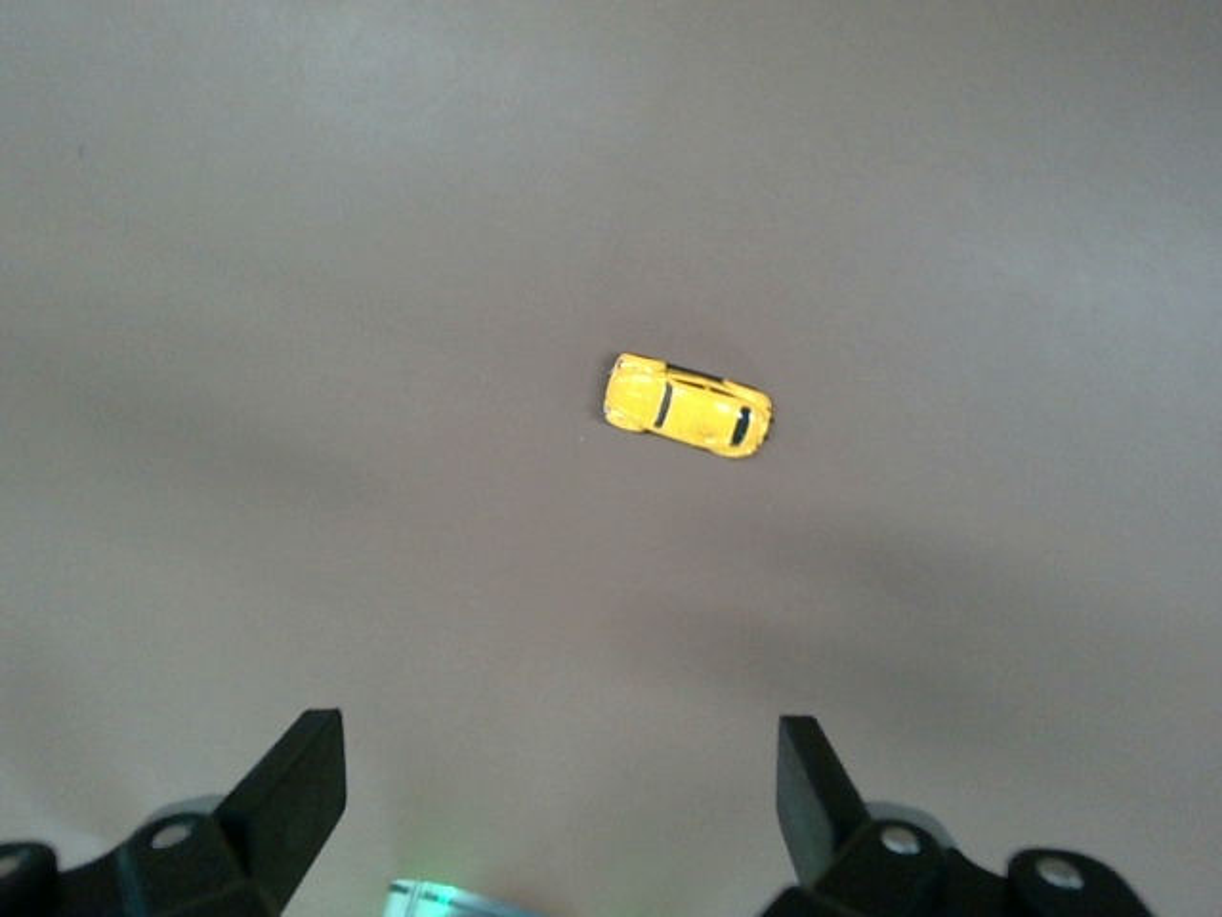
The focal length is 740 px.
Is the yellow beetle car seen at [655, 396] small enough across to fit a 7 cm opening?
yes
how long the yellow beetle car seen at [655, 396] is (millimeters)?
Probably 105 mm.
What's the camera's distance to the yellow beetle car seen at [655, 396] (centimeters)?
Somewhere near 45.2 cm.
